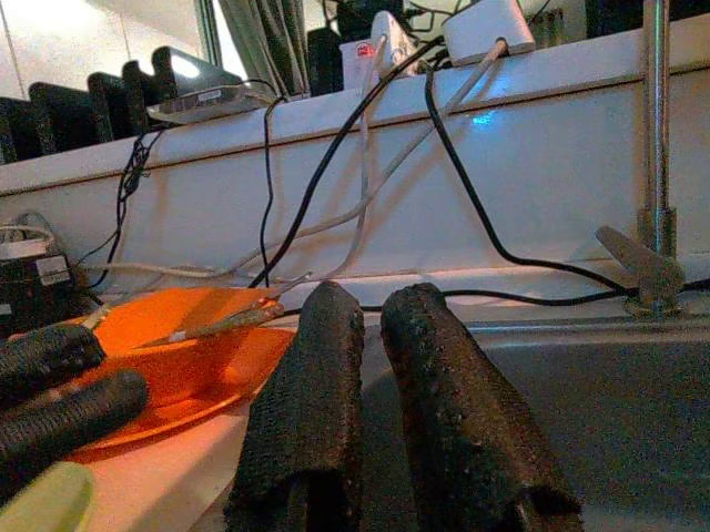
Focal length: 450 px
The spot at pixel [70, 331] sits 127 mm from the camera.
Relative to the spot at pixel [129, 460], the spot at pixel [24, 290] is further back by 260 mm.
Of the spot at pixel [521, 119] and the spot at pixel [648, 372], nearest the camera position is the spot at pixel [648, 372].
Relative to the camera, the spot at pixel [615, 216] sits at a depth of 389 mm.
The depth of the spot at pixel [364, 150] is 433 mm.
